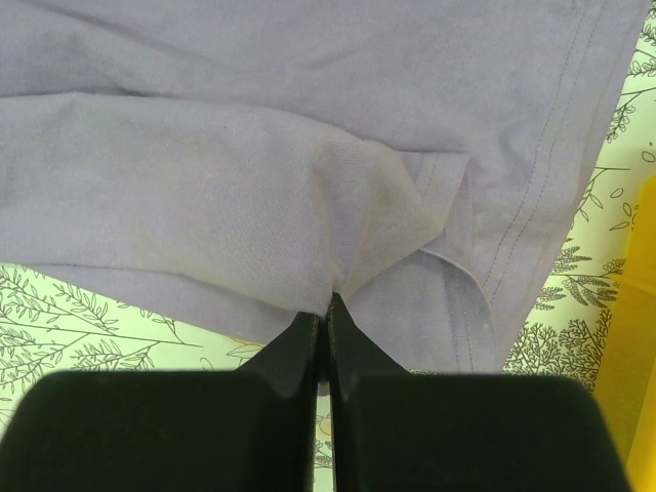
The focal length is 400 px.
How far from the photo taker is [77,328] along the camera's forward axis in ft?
0.719

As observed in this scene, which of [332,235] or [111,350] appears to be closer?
[332,235]

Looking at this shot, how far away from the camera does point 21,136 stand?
18.4cm

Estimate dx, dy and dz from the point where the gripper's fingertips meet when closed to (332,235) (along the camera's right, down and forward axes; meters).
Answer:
(0.003, -0.026, 0.021)

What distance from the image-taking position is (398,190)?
0.591 feet

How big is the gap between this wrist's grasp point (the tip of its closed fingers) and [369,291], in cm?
5.4

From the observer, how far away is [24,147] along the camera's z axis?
0.609 feet

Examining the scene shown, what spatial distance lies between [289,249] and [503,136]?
0.113 meters

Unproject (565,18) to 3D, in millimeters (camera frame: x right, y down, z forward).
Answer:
(106, -104, 178)

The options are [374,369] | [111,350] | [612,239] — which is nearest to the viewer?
[374,369]

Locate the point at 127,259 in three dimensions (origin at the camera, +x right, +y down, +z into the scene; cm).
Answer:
(-9.8, 0.4, 19.5)

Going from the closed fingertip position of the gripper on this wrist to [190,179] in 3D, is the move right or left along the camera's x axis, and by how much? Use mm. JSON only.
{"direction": "left", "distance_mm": 59}

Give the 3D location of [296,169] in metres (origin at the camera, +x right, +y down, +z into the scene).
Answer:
(-0.013, -0.033, 0.166)

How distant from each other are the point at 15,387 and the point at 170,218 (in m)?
0.152

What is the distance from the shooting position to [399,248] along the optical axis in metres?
0.189

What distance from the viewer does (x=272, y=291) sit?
16.2 centimetres

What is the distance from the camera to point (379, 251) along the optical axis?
0.617 ft

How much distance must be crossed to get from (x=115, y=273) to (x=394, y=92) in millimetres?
163

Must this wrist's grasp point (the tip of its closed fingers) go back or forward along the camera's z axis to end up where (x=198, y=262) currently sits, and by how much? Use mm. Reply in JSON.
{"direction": "forward", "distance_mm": 27}

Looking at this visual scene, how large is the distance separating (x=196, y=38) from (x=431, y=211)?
137 mm

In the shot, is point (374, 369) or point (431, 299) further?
point (431, 299)

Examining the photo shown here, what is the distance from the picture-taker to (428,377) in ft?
0.111

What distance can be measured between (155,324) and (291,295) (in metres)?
0.101

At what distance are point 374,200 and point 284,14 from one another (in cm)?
9.6

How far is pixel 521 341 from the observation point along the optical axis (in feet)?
0.669

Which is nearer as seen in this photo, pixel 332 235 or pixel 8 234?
pixel 332 235

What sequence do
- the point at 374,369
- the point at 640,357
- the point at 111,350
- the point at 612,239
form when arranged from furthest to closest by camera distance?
the point at 111,350 > the point at 612,239 > the point at 640,357 > the point at 374,369
